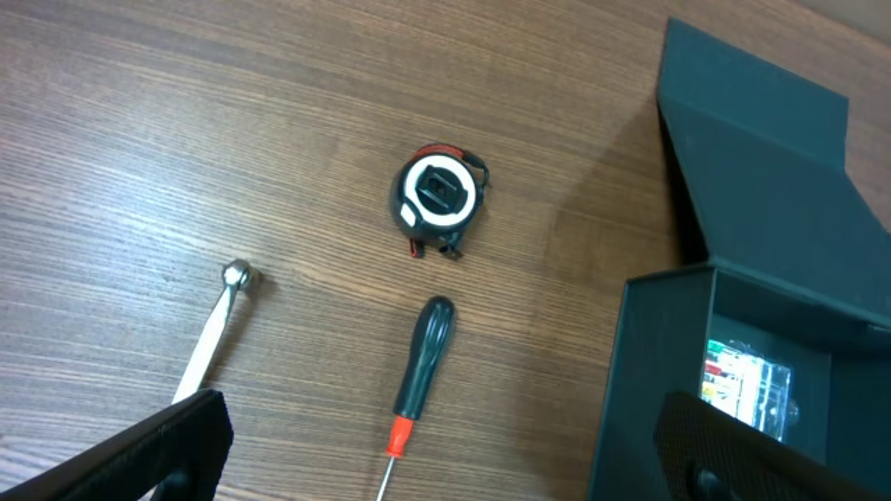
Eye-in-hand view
the slim metal wrench at <240, 273> from gripper fingertips ... 18.7 centimetres
the rounded dark handle at <435, 327> from gripper fingertips ... 18.3 centimetres
